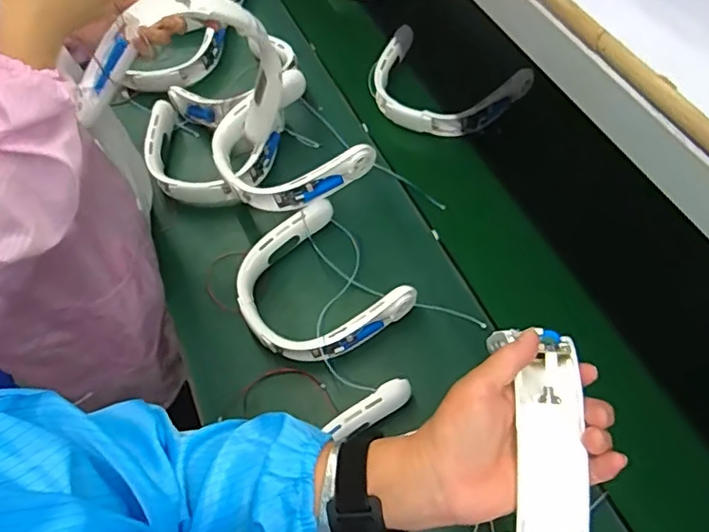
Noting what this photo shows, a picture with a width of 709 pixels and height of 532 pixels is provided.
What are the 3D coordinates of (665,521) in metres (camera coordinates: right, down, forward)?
(0.462, 0.378, 0.844)

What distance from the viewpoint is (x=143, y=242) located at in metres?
0.78

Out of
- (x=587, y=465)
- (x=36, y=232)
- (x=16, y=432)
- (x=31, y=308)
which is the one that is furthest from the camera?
(x=31, y=308)

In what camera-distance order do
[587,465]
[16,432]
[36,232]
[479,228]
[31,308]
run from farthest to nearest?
[479,228] > [31,308] > [36,232] > [587,465] > [16,432]

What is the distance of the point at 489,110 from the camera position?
0.95 m

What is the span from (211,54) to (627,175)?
0.77 m

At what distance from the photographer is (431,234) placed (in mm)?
885

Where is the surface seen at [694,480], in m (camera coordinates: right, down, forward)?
(0.491, 0.310, 0.822)

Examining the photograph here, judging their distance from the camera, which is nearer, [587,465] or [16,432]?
[16,432]

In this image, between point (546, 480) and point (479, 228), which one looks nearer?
point (546, 480)

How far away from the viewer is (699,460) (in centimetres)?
81.7

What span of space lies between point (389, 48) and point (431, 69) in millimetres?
111

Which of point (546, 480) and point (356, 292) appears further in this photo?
point (356, 292)

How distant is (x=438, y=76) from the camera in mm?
1082

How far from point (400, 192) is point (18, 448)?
0.71 m

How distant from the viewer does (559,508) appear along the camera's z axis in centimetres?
34.8

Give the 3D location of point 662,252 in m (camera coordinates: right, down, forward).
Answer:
(0.446, -0.020, 0.824)

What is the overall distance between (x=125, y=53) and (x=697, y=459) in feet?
3.02

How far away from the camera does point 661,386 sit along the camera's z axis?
833 millimetres

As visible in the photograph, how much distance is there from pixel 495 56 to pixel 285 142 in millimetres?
402

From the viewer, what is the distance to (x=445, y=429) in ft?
1.17

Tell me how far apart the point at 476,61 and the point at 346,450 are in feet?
2.76

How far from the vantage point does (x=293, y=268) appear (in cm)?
84.8
